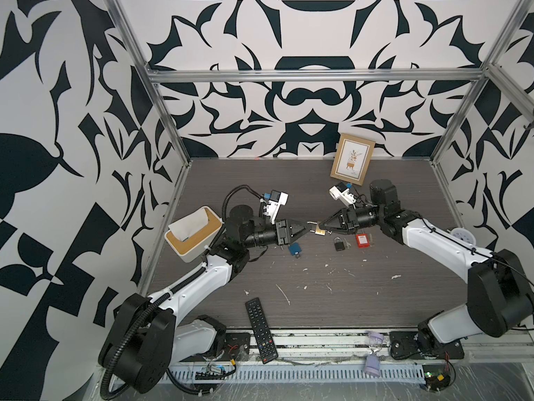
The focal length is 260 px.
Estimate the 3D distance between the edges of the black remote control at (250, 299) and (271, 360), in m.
0.18
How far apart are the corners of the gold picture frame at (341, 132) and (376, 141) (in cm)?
14.8
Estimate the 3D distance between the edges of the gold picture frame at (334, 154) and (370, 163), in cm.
15.1
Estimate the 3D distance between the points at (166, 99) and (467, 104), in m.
1.19
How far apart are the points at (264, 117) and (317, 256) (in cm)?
61.0
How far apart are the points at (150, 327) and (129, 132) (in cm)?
70.2
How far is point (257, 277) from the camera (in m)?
0.89
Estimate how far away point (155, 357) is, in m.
0.41
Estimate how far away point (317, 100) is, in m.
1.07
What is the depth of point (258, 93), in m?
1.03
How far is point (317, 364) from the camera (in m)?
0.73
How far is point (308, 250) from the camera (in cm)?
94.5
